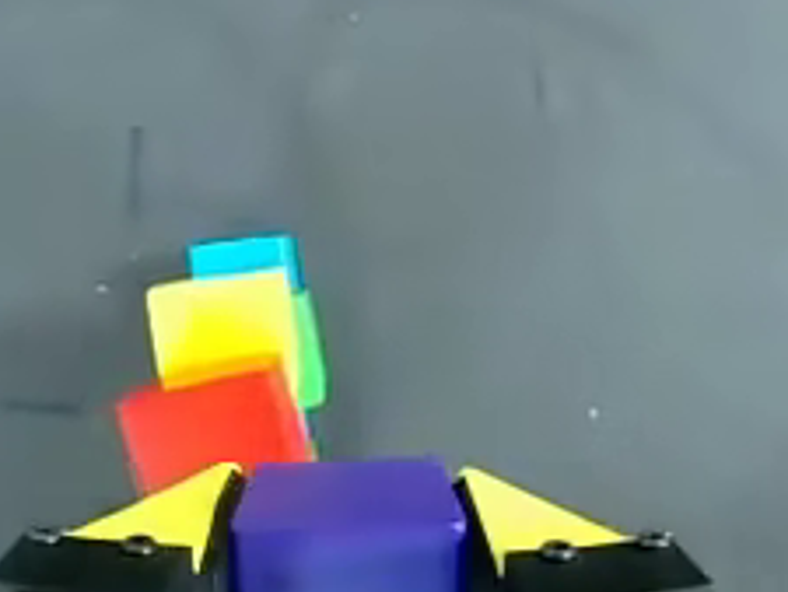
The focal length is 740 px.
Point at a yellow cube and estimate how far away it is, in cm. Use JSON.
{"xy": [222, 324], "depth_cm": 16.5}
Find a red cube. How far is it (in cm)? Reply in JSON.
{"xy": [236, 418], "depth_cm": 13.4}
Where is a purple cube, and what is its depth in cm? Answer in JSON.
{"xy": [348, 548], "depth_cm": 8.9}
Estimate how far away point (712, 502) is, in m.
0.245
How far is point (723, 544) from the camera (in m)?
0.243
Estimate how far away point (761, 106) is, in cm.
25.7
